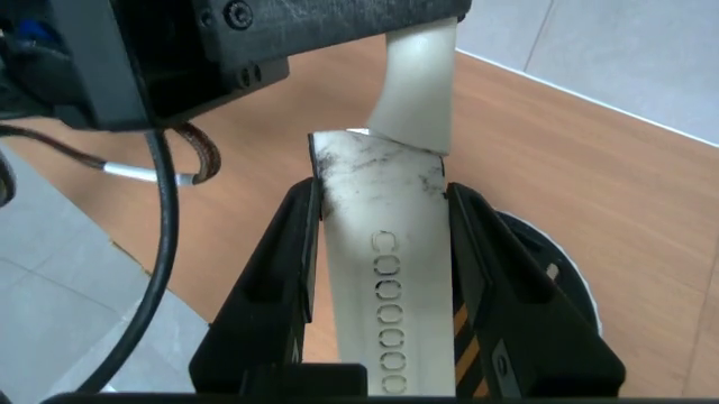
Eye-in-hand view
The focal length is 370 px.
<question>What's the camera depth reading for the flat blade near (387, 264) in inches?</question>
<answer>4.9 inches</answer>
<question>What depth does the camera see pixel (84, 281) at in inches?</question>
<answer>39.0 inches</answer>
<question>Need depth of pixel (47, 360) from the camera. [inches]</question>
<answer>40.2 inches</answer>
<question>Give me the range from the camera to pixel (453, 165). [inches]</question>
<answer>21.4 inches</answer>
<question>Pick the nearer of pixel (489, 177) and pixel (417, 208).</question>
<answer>Pixel (417, 208)</answer>
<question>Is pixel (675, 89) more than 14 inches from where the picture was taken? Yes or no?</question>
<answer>Yes</answer>
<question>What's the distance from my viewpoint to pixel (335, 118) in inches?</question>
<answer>24.7 inches</answer>
